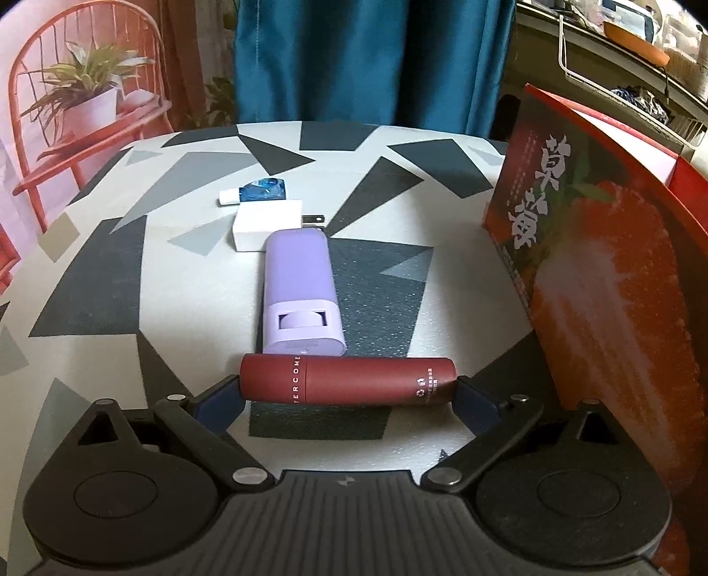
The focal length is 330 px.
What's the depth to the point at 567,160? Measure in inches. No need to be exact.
About 6 inches from the camera.
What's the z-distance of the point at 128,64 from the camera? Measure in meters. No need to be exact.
0.48 meters or so.
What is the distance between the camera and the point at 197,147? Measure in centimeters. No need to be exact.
About 35 centimeters.
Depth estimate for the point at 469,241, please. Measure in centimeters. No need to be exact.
It's 25 centimeters away.
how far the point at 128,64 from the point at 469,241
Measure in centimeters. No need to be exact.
roughly 82 centimeters
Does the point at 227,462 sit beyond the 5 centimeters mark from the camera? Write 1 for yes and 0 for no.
1
